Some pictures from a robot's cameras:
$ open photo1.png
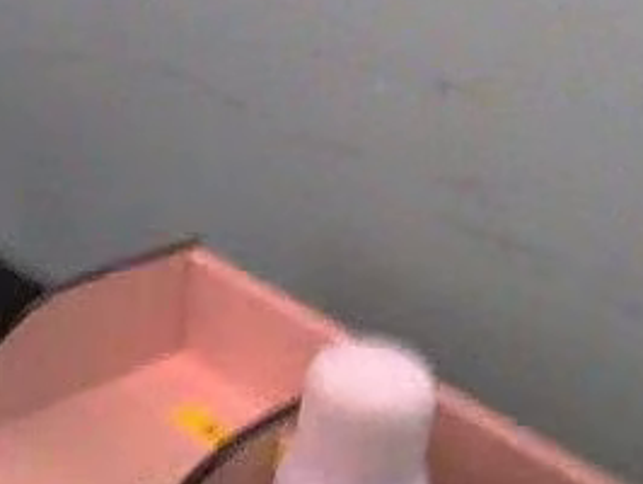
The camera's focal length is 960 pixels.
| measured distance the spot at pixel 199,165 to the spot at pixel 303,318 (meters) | 0.167 |
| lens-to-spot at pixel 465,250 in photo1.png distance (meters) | 0.434 |
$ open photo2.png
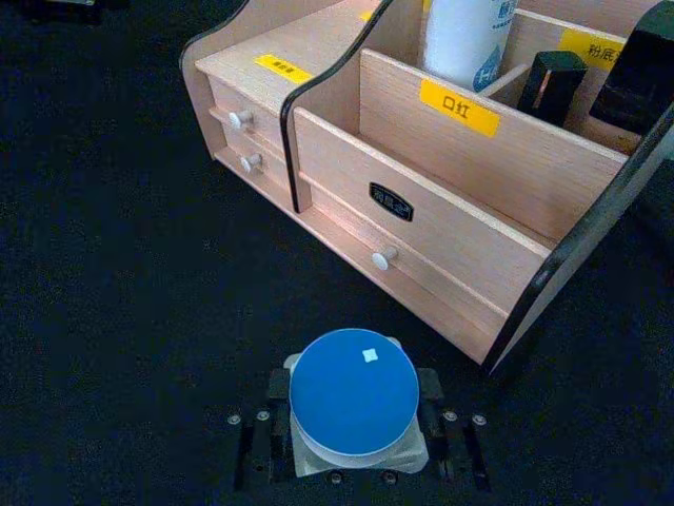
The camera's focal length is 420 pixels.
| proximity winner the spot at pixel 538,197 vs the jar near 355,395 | jar near 355,395 |
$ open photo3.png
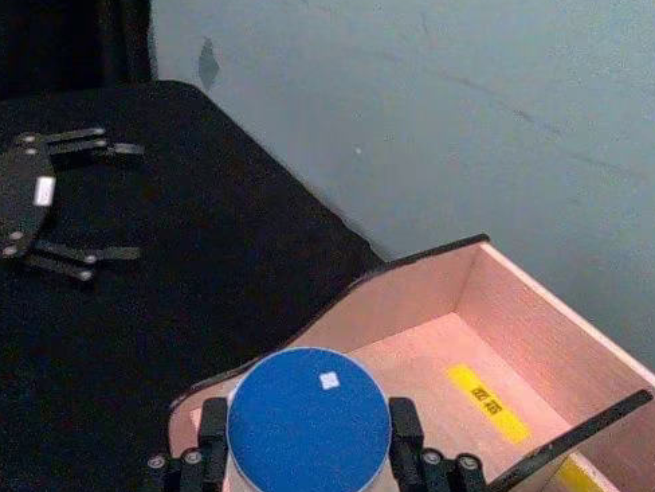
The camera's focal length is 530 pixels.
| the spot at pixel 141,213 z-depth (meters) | 0.515 |
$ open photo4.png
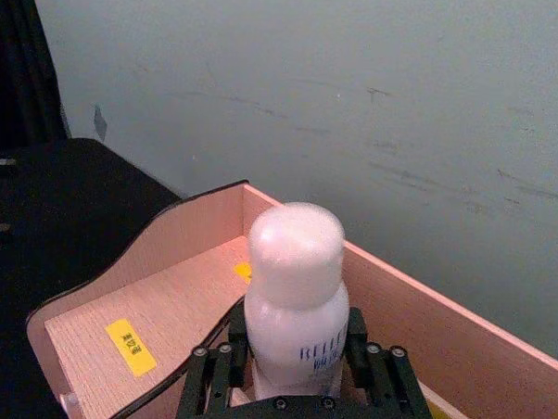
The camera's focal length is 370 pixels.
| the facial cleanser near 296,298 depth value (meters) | 0.118 |
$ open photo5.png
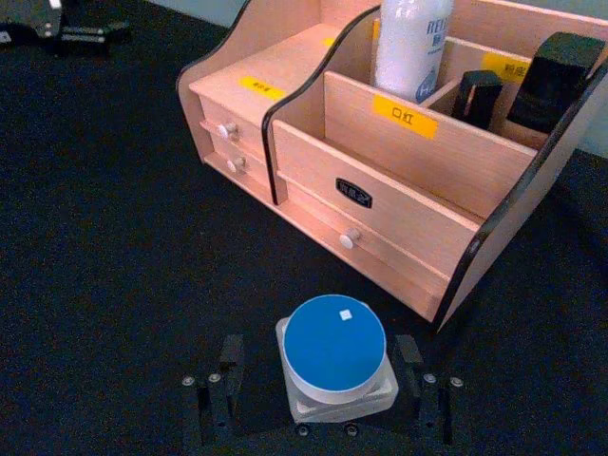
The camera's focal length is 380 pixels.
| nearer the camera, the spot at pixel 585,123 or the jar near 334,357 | jar near 334,357 |
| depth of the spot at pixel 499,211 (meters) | 0.189 |
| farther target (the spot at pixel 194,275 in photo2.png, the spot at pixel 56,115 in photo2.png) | spot at pixel 56,115 in photo2.png |
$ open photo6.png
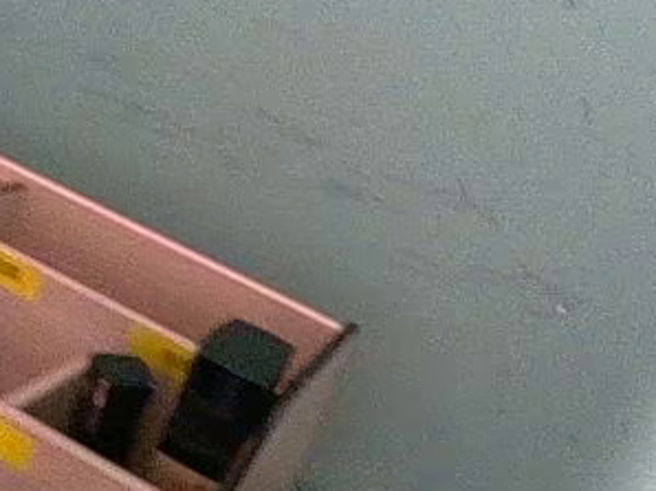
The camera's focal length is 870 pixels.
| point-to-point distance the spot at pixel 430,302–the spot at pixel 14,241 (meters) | 0.204 |
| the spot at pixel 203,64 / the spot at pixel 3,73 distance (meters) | 0.122 |
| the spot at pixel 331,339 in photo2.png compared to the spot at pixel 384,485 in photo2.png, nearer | spot at pixel 384,485 in photo2.png |
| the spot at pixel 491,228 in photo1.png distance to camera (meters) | 0.421 |
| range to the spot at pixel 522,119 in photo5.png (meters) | 0.219 |
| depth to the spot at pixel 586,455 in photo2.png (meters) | 0.201 |
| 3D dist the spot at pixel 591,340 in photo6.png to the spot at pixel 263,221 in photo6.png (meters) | 0.173 |
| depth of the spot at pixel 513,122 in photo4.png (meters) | 0.228 |
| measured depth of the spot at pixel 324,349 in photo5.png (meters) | 0.188 |
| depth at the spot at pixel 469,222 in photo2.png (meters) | 0.185 |
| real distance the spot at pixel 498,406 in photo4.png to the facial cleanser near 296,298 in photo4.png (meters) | 0.162 |
